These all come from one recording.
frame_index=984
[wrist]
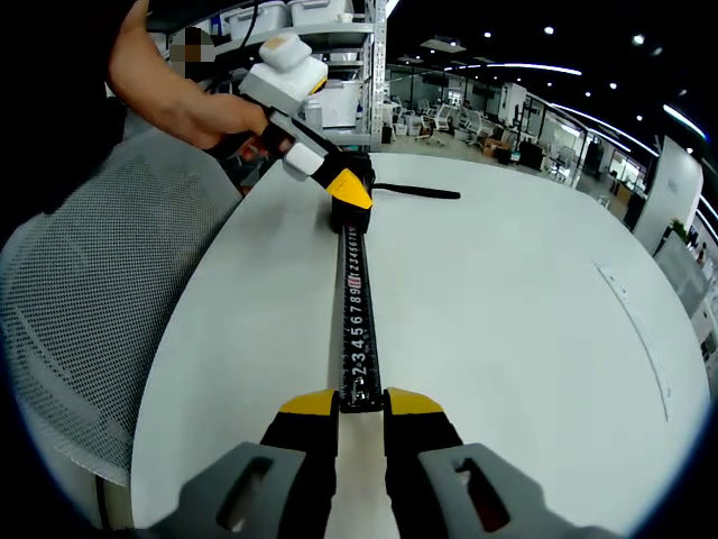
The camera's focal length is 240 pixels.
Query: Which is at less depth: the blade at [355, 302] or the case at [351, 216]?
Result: The blade
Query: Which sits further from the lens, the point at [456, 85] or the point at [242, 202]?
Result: The point at [456, 85]
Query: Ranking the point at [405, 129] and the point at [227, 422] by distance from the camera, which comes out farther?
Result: The point at [405, 129]
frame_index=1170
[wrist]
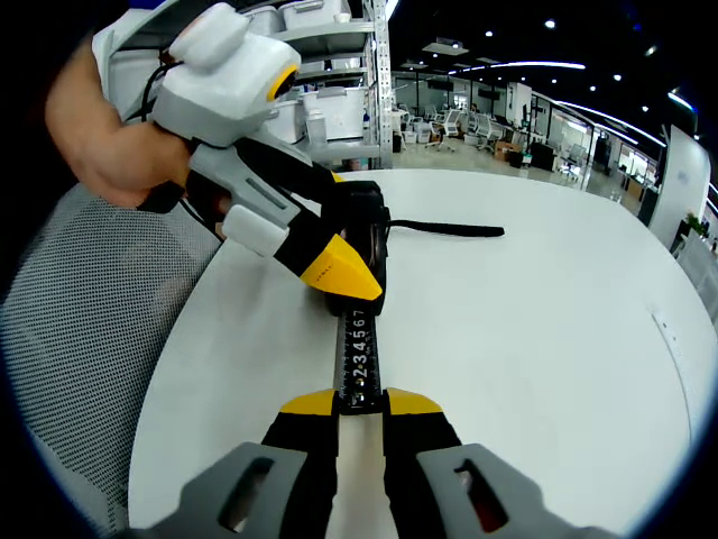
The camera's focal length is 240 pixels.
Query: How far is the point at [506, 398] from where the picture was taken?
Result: 118 mm
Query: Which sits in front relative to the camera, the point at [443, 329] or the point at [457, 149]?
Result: The point at [443, 329]
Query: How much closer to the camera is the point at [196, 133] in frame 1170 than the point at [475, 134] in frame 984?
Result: 3727 mm
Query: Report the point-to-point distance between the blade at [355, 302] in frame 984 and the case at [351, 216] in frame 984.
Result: 120 mm
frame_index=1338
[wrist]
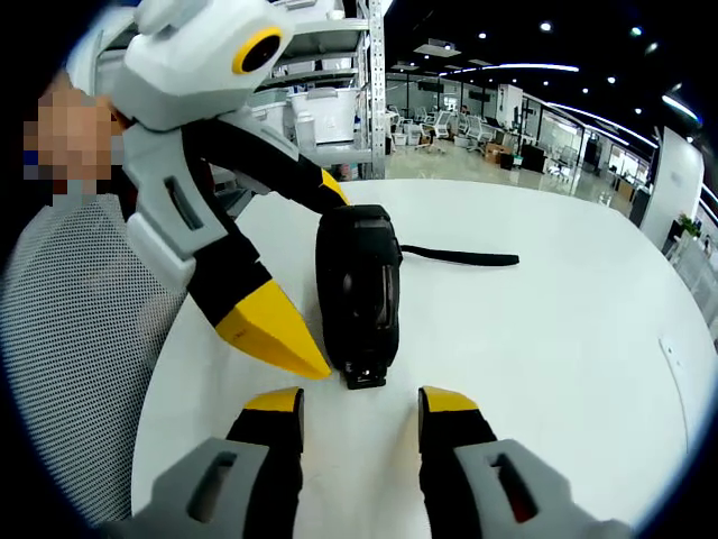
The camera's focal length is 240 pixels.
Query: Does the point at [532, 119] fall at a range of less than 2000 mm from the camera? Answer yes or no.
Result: No
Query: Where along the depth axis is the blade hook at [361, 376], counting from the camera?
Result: 132 mm
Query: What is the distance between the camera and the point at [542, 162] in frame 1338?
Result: 3304 mm
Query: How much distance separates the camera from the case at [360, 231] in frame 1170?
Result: 152 mm
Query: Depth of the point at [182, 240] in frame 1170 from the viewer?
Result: 235 mm
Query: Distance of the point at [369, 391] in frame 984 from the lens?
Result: 120 mm
